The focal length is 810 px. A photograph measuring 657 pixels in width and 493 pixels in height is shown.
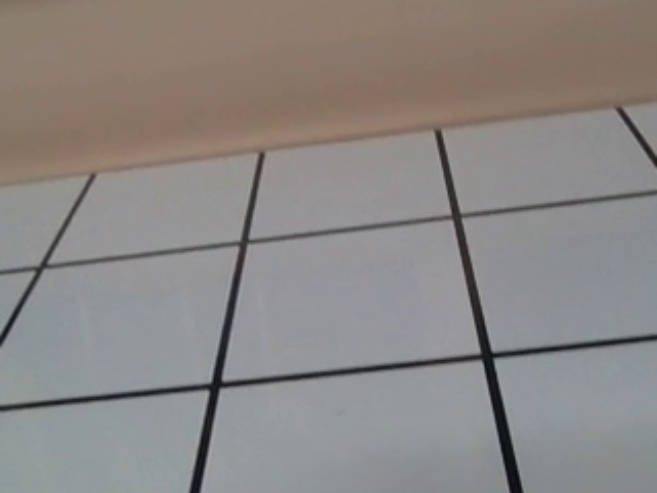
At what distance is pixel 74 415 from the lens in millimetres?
297

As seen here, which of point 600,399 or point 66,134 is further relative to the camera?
point 66,134

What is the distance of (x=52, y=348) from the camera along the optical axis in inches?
13.19

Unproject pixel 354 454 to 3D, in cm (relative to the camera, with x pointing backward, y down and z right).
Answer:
(-25.9, 6.7, 0.8)

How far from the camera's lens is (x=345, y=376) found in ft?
0.96

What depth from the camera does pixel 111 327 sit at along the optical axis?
0.34m

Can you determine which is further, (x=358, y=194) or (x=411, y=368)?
(x=358, y=194)

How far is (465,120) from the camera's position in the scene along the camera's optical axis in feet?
1.62

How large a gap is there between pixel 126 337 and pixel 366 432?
0.391ft

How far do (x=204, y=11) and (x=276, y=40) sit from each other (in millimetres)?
43

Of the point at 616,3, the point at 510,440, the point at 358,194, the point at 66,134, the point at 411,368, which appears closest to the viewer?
the point at 510,440

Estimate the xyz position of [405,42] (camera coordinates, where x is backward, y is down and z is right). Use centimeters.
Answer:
(-47.3, -11.8, 4.5)

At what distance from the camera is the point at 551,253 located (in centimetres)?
33.7

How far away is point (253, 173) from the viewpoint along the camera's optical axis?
1.459 ft

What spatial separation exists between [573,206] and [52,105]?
31.5 centimetres

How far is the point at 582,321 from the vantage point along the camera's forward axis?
0.30 m

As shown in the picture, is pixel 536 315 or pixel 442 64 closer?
pixel 536 315

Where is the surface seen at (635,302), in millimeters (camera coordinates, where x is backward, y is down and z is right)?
(-302, 21, 116)

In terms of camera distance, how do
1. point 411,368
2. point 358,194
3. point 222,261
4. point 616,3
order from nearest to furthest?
point 411,368 < point 222,261 < point 358,194 < point 616,3

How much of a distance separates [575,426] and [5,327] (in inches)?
9.53

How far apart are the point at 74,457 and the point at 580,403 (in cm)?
17.2

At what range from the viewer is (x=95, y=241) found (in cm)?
40.8

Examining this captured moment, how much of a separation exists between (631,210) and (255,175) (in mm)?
195
